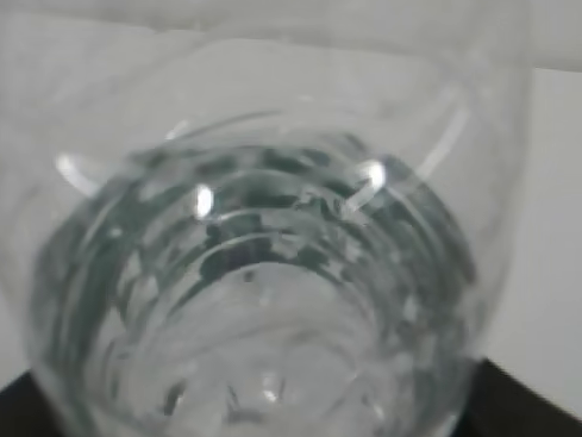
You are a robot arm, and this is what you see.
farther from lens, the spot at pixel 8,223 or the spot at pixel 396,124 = the spot at pixel 396,124
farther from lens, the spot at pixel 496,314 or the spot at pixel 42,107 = the spot at pixel 42,107
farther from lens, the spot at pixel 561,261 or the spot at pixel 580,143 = the spot at pixel 580,143
